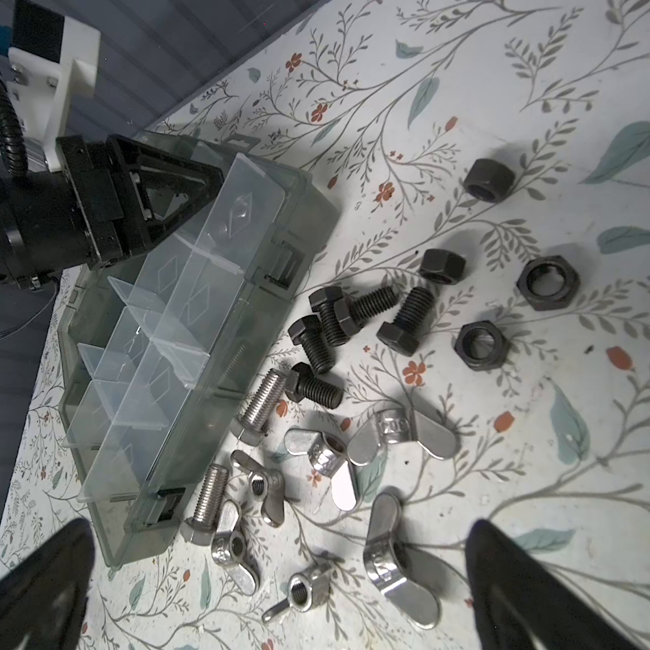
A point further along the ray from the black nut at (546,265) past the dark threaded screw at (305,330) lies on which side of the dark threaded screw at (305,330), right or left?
left

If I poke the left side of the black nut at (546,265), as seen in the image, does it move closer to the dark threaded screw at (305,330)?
no

